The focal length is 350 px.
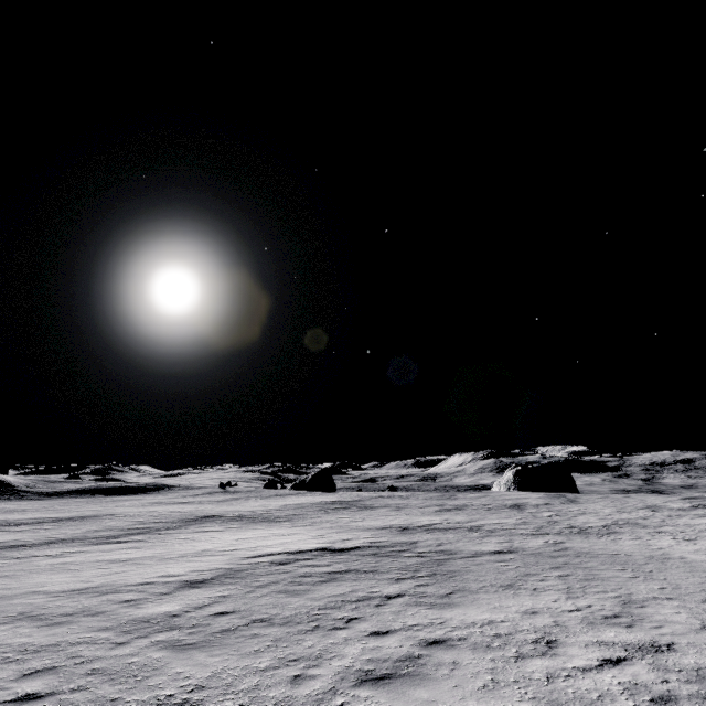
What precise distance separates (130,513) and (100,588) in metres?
34.3

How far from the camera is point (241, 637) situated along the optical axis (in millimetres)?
7367

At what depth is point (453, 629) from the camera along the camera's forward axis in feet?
24.7

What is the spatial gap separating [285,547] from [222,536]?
24.6 feet

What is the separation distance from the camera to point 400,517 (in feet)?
103

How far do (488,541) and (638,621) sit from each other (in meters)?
11.8

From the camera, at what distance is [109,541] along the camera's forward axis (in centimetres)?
2317

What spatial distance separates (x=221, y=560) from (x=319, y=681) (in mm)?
11822

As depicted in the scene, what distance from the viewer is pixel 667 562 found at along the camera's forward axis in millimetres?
13492

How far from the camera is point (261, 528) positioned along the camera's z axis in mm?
26656

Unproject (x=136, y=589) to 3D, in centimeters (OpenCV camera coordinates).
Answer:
(-692, 755, 1127)

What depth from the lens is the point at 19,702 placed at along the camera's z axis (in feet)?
16.9

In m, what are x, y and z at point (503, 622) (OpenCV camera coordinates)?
(3.35, 5.99, 7.84)

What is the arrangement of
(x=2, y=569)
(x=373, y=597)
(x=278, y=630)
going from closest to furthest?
(x=278, y=630), (x=373, y=597), (x=2, y=569)

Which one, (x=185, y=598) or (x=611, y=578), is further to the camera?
(x=611, y=578)

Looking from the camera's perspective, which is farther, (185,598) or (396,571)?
(396,571)

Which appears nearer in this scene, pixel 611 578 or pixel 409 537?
pixel 611 578

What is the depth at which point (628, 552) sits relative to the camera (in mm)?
15414

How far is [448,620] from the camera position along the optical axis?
8031 millimetres

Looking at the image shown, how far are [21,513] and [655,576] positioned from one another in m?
59.0

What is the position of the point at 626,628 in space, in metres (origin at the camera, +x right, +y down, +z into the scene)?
(5.73, 5.78, 7.41)

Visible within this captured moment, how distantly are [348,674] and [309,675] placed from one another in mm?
628

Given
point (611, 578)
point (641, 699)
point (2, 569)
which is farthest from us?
point (2, 569)
